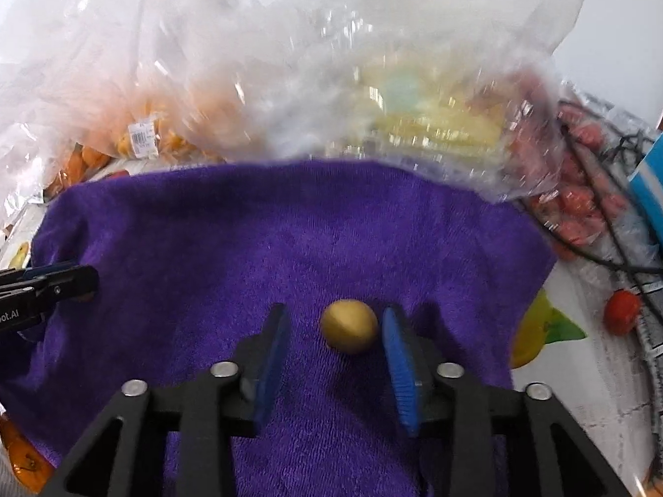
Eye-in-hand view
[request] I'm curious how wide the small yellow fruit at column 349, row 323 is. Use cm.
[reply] 2.5 cm.
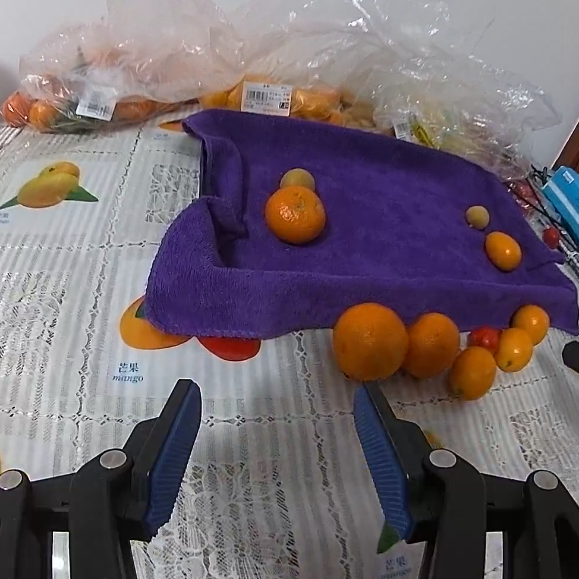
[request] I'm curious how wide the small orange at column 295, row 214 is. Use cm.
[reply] 4.0 cm.
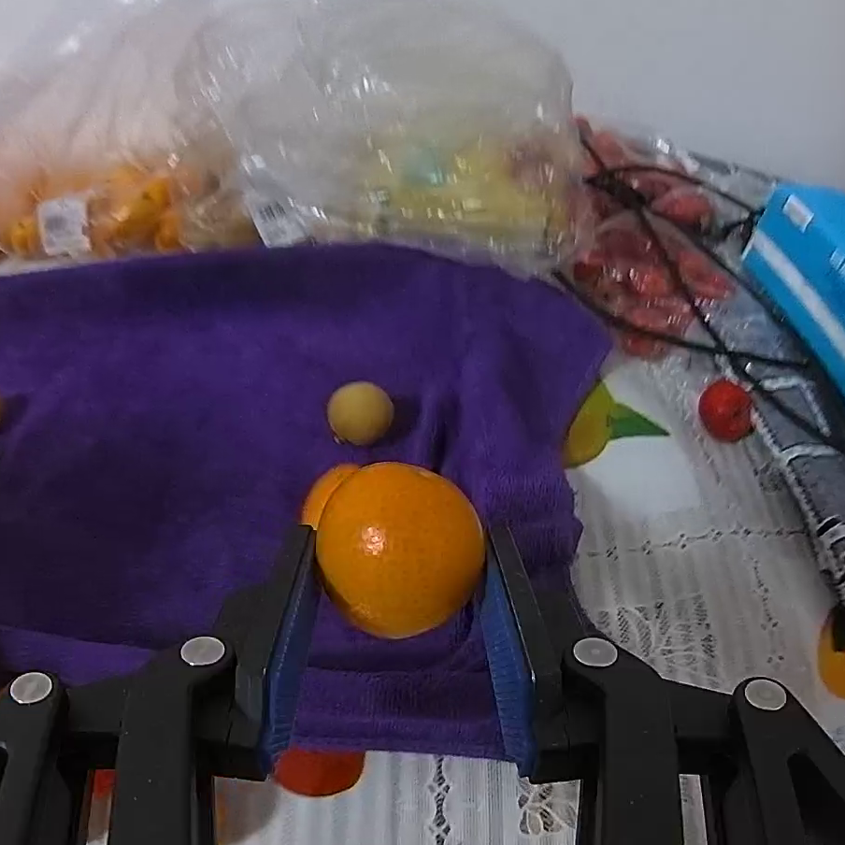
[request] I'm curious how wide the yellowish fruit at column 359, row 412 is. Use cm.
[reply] 2.5 cm.
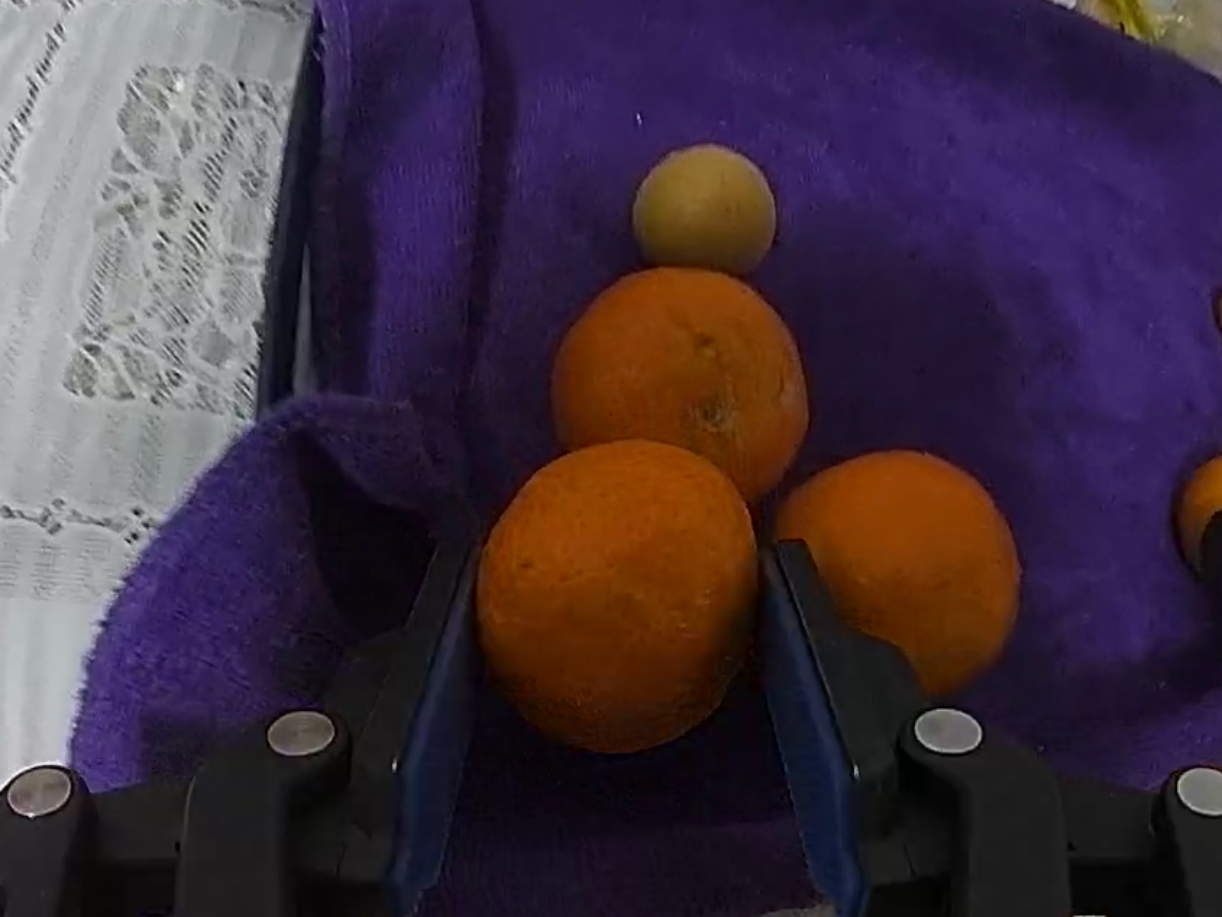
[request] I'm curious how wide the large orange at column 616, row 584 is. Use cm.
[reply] 3.5 cm.
